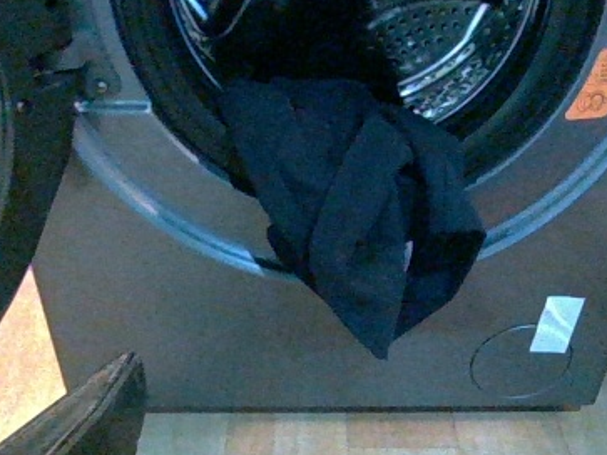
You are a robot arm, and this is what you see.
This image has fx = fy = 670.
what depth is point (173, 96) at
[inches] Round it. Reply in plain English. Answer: From the viewpoint of this photo, point (173, 96) is 23 in away.
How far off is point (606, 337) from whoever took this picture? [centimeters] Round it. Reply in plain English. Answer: The z-distance from the camera to point (606, 337) is 69 cm.
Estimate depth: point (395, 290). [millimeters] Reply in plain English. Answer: The estimated depth of point (395, 290) from the camera is 564 mm.
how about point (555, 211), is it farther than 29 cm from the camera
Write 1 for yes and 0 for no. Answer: 1
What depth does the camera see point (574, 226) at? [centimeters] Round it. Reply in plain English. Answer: The distance between the lens and point (574, 226) is 62 cm.
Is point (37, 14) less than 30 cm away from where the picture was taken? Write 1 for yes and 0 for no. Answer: 0
